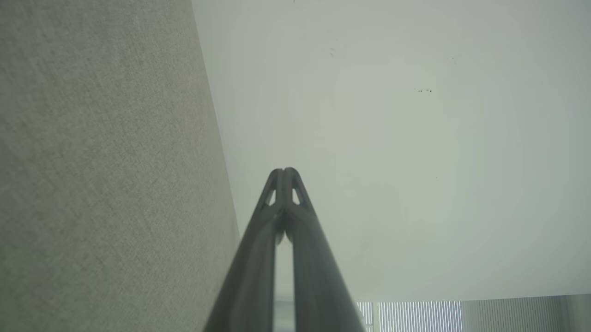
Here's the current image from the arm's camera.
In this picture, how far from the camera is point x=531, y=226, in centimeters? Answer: 83.7 cm
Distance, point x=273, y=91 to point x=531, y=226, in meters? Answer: 1.113 m
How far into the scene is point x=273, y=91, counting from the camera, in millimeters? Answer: 596 mm
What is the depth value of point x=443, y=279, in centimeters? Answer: 97.9 cm
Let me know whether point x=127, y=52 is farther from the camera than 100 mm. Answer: yes
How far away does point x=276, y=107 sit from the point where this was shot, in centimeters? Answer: 62.0 cm
